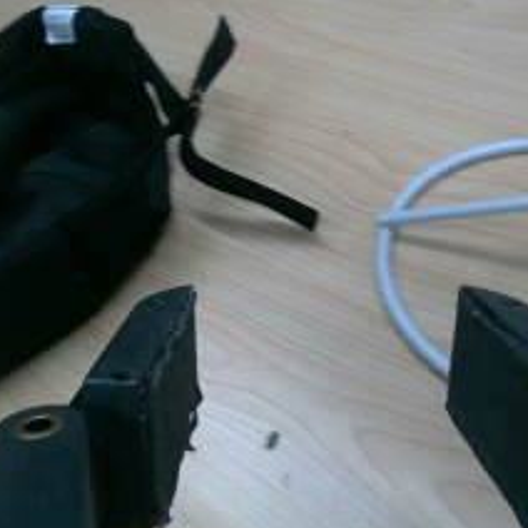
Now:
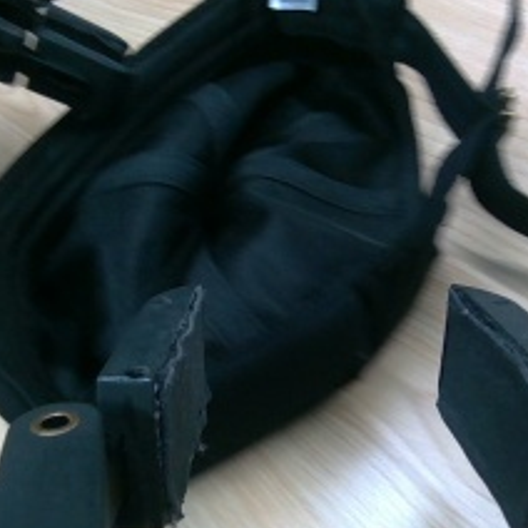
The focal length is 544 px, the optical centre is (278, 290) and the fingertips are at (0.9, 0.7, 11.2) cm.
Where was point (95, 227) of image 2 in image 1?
out of view
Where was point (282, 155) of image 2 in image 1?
[57, 156]
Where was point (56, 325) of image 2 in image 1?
out of view
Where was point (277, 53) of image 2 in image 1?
[63, 78]
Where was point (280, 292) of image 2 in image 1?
[44, 253]
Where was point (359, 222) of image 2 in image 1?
[110, 197]
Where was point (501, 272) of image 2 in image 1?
[217, 222]
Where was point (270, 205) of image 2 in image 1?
[38, 191]
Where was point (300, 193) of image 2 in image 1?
[64, 181]
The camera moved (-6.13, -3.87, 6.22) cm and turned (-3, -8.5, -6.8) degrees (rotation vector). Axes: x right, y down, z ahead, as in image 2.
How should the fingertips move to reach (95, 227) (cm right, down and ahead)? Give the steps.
Match in image 1: out of view, so can't triangulate
Depth ≈ 19.2 cm
Right of the camera = (x − centre x) × depth / focal length = (95 − 278) × 19.2 / 544 = -6.5 cm
Down from the camera = (y − centre y) × depth / focal length = (227 − 290) × 19.2 / 544 = -2.2 cm
Offset = (right, down, depth) − fingertips = (-6.5, -2.2, 19.2) − (0.9, 0.7, 11.2) = (-7.4, -2.9, 8.0) cm
If I closed now, would that point be between the fingertips? no
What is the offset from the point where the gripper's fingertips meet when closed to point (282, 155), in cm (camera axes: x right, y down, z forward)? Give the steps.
Match in image 1: (57, 156)
Lens distortion: small
With the camera's turn undone = (57, 156) rotated by (3, 8.5, 6.8) degrees = (162, 112)
Shift in x = 162 − 282 = -120 px
Pixels from centre = 162 − 278 = -116 px
Depth = (focal length × move right − pixels from centre × move ahead) / shift = (544 × (-6.13) − (-116) × 6.22) / (-120) = (-3334.72 − (-721.52)) / (-120) = -2613.2 / (-120) = 21.8 cm
Right of the camera = (x − centre x) × depth / focal length = (282 − 278) × 21.8 / 544 = 0.2 cm
Down from the camera = (y − centre y) × depth / focal length = (155 − 290) × 21.8 / 544 = -5.4 cm
Offset = (right, down, depth) − fingertips = (0.2, -5.4, 21.8) − (0.9, 0.7, 11.2) = (-0.7, -6.1, 10.6) cm
If I closed now, would that point be between the fingertips? no
